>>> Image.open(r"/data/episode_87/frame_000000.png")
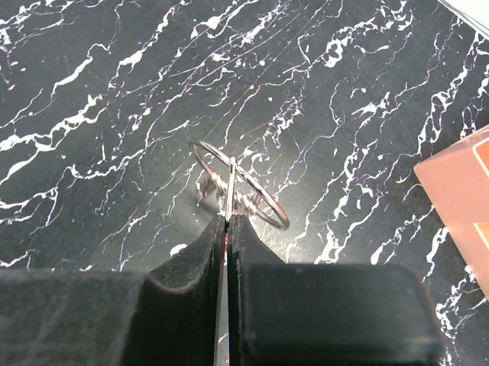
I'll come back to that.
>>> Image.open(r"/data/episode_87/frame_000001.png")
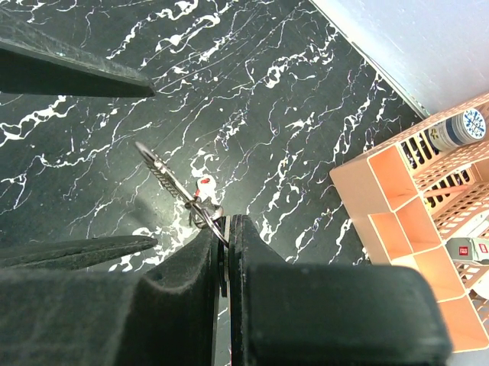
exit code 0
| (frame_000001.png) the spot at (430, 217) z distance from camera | 43 cm |
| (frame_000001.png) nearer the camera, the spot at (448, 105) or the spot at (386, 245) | The spot at (386, 245) |
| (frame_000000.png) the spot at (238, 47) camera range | 37 cm |
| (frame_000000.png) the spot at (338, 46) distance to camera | 39 cm |
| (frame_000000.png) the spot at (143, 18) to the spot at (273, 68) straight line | 17 cm |
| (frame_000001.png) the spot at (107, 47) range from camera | 40 cm |
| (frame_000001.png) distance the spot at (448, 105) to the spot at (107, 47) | 61 cm |
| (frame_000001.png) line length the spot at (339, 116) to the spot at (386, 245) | 23 cm |
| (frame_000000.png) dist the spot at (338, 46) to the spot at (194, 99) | 20 cm |
